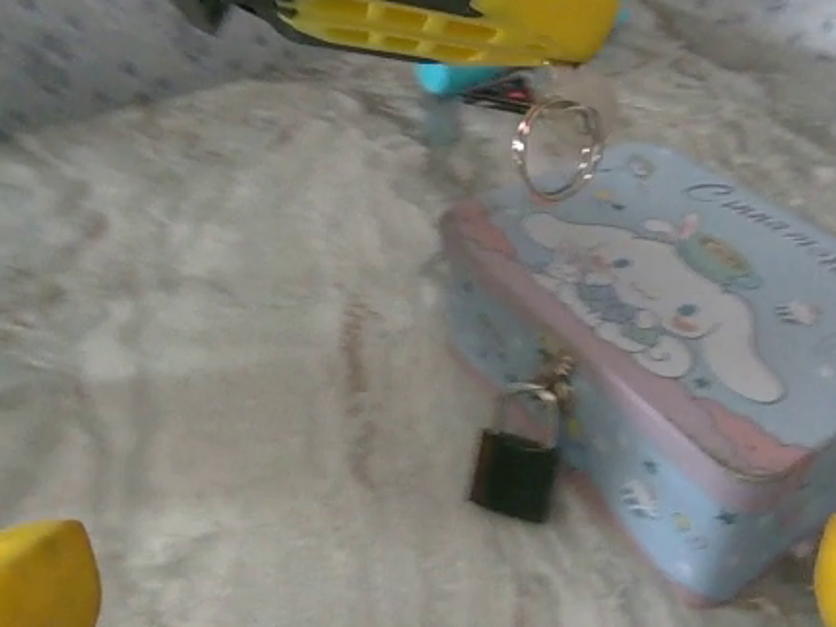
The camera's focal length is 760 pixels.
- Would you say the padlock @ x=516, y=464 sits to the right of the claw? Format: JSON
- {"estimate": true}
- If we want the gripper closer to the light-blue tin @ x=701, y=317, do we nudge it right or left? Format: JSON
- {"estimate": "right"}
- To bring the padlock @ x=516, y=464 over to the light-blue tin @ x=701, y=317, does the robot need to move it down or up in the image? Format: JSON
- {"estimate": "up"}
